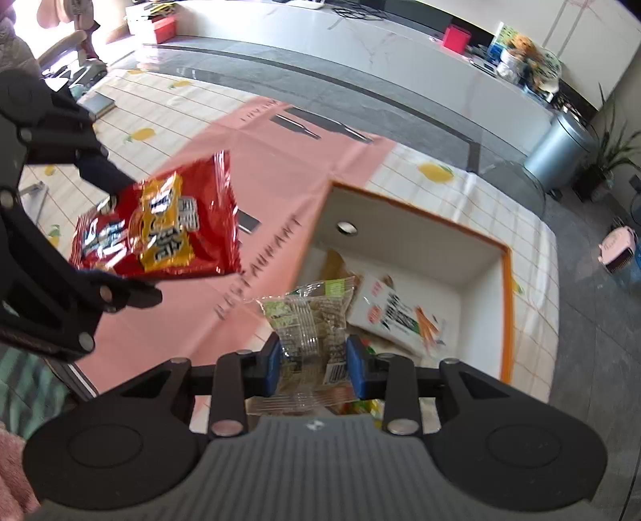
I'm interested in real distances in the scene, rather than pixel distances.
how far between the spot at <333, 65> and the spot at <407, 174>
About 1.37 m
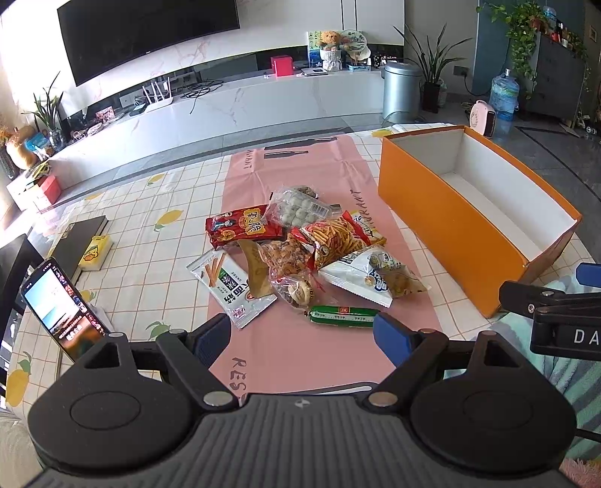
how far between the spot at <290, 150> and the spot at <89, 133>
About 1.75 m
